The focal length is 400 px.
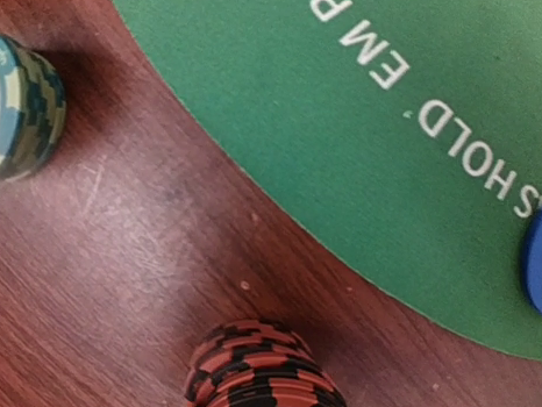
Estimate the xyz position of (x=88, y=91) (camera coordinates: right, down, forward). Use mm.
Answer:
(-52, -32, 101)

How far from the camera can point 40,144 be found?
9.2 cm

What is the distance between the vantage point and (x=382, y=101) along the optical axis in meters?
0.102

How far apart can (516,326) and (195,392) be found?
0.108 metres

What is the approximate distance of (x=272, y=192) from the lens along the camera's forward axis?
0.345 ft

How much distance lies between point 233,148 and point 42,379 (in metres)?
0.106

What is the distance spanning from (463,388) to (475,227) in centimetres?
6.1

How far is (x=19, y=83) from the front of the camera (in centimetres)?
7.2

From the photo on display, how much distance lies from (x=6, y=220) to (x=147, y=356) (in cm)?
6.3

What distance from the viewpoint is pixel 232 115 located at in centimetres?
10.2

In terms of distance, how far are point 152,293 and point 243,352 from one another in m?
0.035

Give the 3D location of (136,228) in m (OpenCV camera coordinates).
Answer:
(-0.038, 0.007, 0.108)

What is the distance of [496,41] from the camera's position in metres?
0.100

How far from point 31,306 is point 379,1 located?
0.465 feet

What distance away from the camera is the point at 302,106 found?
102 mm

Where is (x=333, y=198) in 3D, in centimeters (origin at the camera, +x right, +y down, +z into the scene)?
(1.7, -0.1, 10.6)

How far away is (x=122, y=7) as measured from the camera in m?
0.096

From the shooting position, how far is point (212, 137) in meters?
0.104
